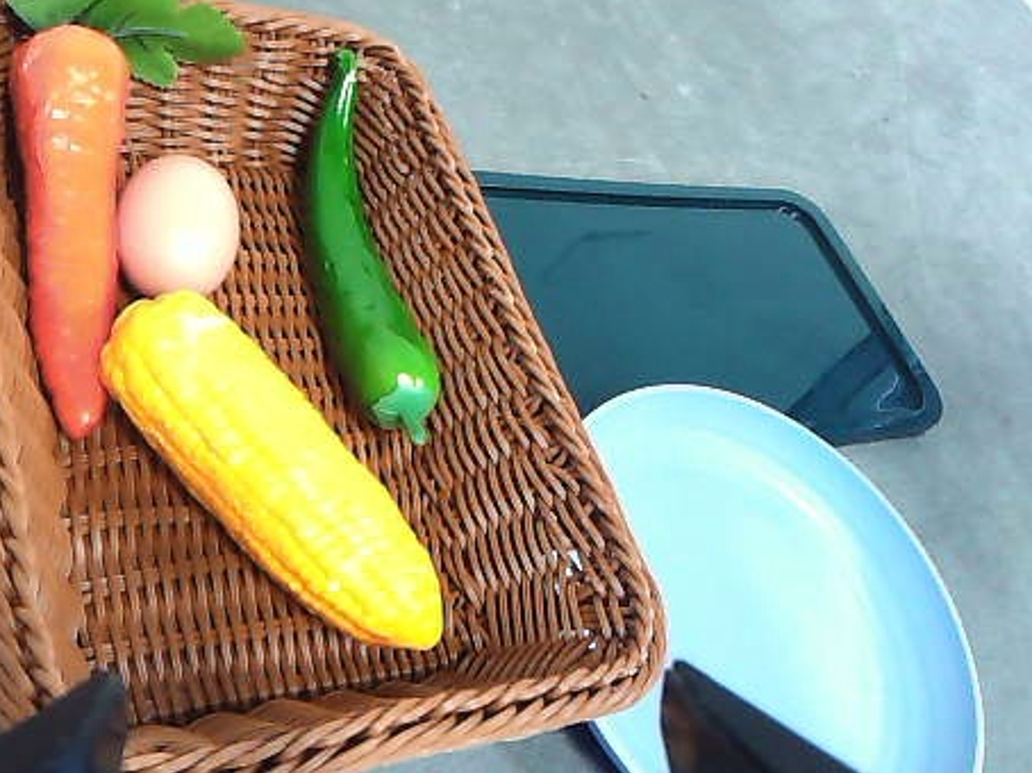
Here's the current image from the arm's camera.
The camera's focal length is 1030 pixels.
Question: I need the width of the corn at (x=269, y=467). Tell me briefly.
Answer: My estimate is 1.7 inches.

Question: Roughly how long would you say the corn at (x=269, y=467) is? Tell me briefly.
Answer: around 5.5 inches

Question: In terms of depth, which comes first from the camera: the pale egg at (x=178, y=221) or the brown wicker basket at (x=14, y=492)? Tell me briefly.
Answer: The brown wicker basket is nearer.

